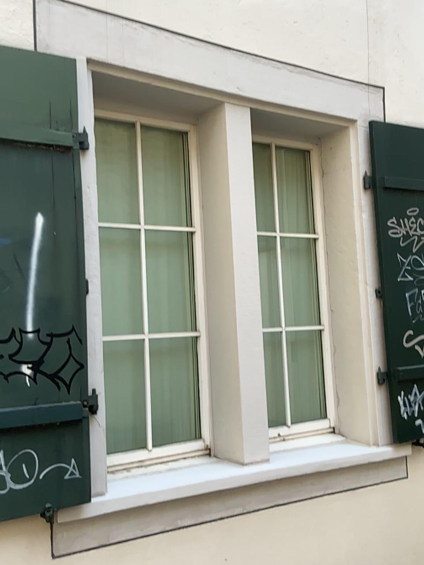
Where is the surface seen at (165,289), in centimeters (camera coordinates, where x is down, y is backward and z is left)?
(3, -334, 22)

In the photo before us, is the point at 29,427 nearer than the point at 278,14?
Yes

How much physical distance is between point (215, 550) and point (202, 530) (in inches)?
4.3

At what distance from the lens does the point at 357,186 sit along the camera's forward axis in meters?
3.69

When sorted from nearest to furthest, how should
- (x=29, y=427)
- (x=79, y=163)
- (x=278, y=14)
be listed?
1. (x=29, y=427)
2. (x=79, y=163)
3. (x=278, y=14)

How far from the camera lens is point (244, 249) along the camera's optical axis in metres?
3.24

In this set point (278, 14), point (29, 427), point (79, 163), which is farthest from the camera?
point (278, 14)

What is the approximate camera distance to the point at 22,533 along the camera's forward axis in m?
2.48

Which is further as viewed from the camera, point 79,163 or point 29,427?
point 79,163

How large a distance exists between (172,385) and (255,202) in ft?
3.33

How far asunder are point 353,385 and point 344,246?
0.74m

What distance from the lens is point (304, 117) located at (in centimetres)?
357

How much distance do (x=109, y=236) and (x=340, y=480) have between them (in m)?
1.62

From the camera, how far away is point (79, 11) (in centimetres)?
277

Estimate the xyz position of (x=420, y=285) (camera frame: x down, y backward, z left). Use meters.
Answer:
(0.02, -3.83, -1.13)

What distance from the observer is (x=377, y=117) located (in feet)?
12.5

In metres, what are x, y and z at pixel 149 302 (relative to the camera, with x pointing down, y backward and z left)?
(0.09, -3.24, 0.29)

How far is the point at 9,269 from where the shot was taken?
247 centimetres

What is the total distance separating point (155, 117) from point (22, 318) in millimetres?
1256

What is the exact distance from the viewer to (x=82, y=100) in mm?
2750

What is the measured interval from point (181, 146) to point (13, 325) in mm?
1391

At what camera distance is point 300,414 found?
3763mm
